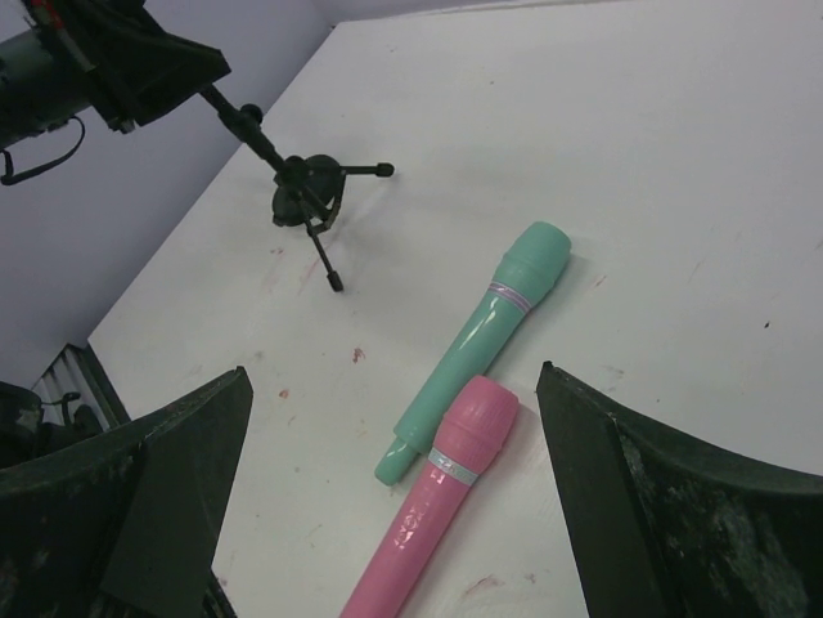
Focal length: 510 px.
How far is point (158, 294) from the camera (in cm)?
76.1
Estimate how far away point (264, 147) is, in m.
0.477
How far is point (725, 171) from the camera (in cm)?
37.9
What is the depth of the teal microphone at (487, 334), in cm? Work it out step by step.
True span ≈ 23.1 cm
Opposite edges: (393, 484), (556, 228)
Apparent span = √((556 - 393)² + (484 - 228)²) = 303 px
Depth = focal length × true span / apparent span = 510 × 23.1 / 303 = 38.9 cm
